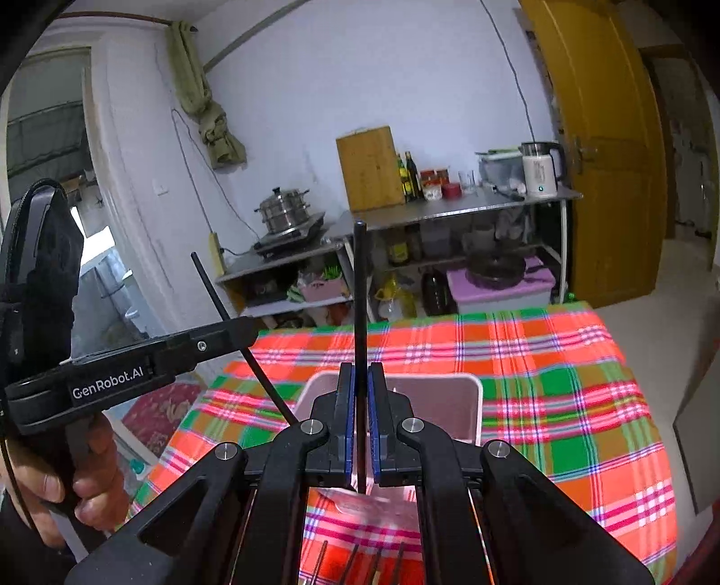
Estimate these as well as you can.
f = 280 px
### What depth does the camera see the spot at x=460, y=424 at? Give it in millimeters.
214 mm.

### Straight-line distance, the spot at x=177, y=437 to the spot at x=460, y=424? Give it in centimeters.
48.4 cm.

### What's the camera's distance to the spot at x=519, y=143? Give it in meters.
1.162 m.

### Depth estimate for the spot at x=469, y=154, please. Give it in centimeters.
126.7 cm.

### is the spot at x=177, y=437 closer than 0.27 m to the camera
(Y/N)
N.

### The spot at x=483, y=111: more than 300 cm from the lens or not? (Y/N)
N.

